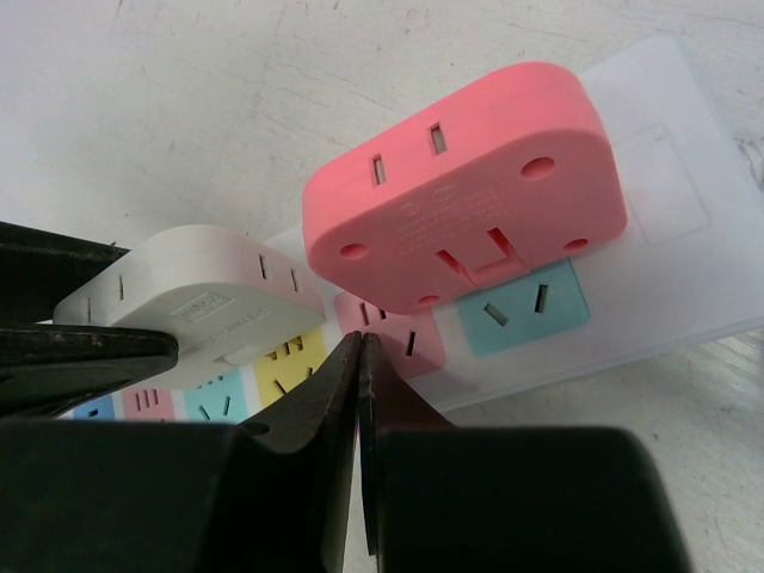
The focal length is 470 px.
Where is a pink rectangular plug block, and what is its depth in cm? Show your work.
Location: (494, 185)
Endpoints: (307, 252), (606, 135)
Size in the image = √((606 - 307)² + (252 - 135)²) = 321 px
Actual size ≈ 6.1 cm
Depth = focal length × actual size / size in the image = 470 × 6.1 / 321 = 8.9 cm
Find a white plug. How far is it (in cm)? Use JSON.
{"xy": [205, 285], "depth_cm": 10.5}
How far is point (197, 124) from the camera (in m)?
0.252
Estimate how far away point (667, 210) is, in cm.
12.7
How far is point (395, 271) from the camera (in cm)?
11.2
